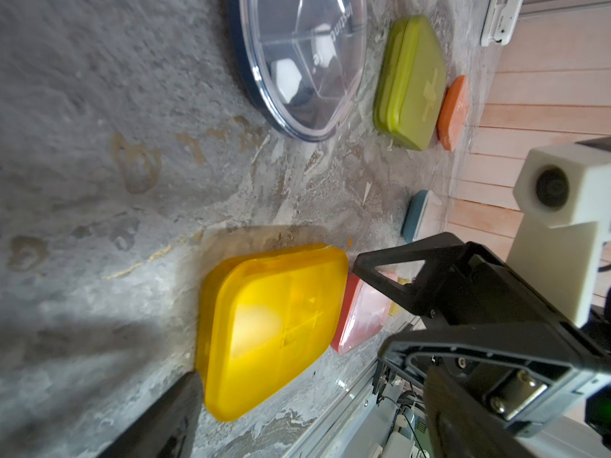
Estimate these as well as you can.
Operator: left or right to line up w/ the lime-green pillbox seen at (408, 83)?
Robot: The answer is right.
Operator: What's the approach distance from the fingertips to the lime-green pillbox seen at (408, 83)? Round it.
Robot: It's 13 centimetres.
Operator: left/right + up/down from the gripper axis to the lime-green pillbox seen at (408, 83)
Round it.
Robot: It's 6 centimetres right and 10 centimetres up.
